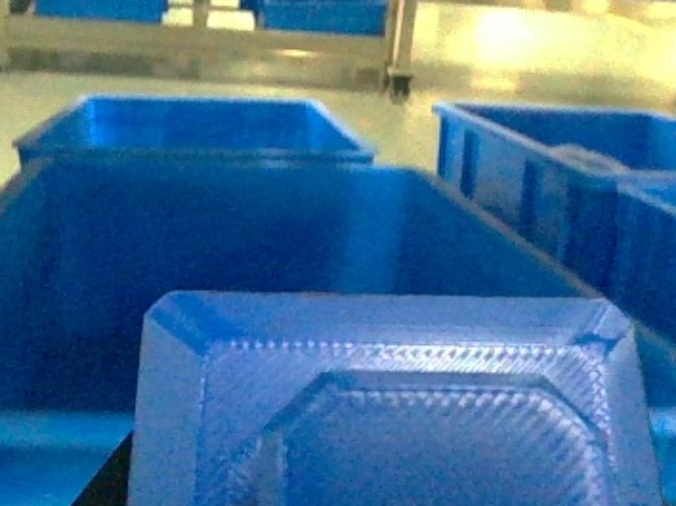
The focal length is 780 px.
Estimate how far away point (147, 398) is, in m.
0.067
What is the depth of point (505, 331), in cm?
6.8
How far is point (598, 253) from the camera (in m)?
0.664
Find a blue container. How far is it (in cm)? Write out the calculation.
Position in the image: (350, 461)
Endpoints: (128, 494), (655, 494)
Size in pixels = 655 - 128 = 527 px
Real size ≈ 4.4 cm
Depth = focal length · real size / size in pixels = 780 · 4.4 / 527 = 6.5 cm
